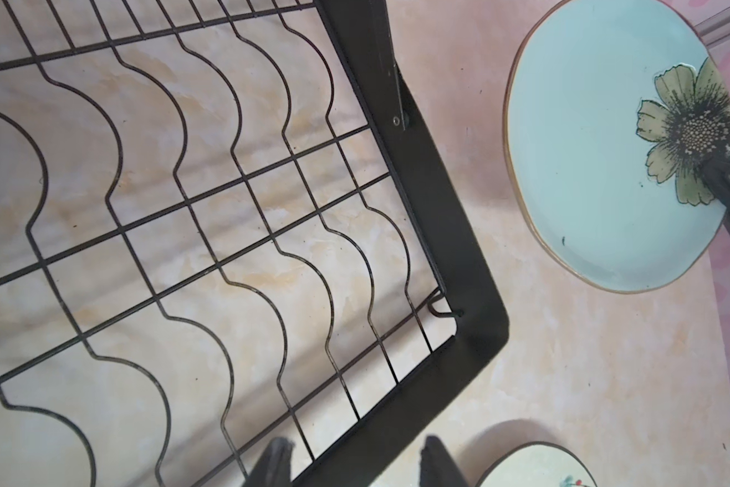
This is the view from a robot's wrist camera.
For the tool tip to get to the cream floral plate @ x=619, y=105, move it 189 mm to the right, 51 mm up and 215 mm forward.
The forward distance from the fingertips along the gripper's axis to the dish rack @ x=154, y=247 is 123 mm.
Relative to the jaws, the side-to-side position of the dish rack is 112 mm to the left.
